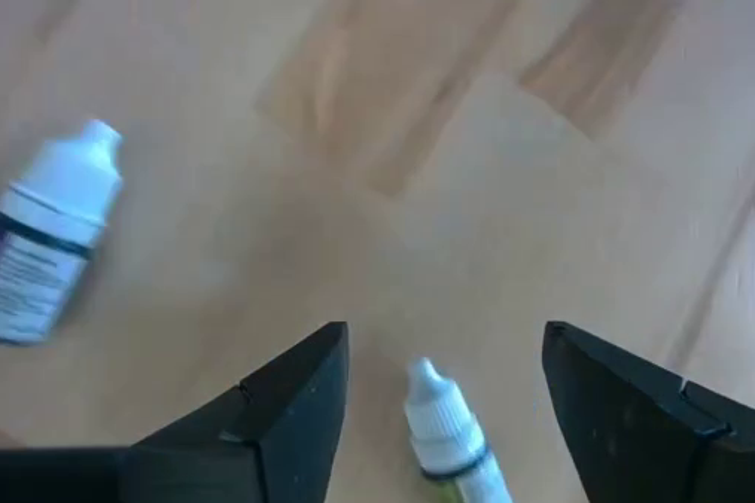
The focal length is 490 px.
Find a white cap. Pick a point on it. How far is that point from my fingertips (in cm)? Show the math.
Where the fingertips would meet: pixel (460, 349), depth ~ 10.9 cm
White cap: pixel (61, 195), depth ~ 9.7 cm
Forward = object depth - fingertip depth = 9.7 - 10.9 = -1.2 cm
Right of the fingertips ~ -8.1 cm
Down from the fingertips ~ -3.3 cm
Total distance = sqrt(forward**2 + right**2 + down**2) = sqrt((-1.2)**2 + (-8.1)**2 + (-3.3)**2) = 8.8 cm
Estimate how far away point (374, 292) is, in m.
0.128
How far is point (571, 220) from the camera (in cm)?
14.2
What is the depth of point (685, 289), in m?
0.153
